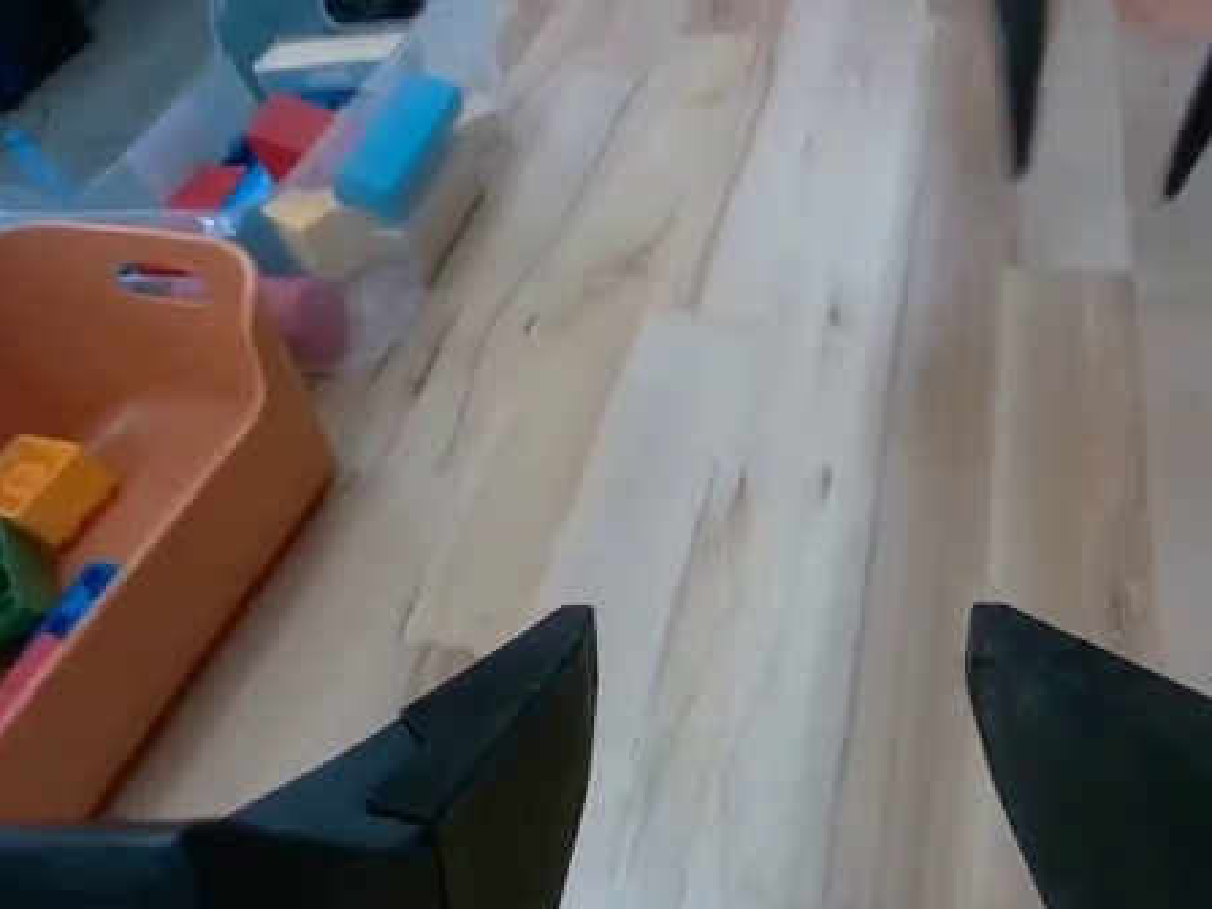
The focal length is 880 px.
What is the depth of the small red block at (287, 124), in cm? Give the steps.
True span: about 3.2 cm
Edge pixels: (259, 158), (307, 103)
Span in the image = sqrt((307 - 259)^2 + (158 - 103)^2) = 73 px
Depth = focal length * true span / span in the image = 880 * 3.2 / 73 = 38.6 cm
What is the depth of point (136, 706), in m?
0.245
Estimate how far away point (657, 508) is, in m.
0.280
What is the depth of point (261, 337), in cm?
25.9
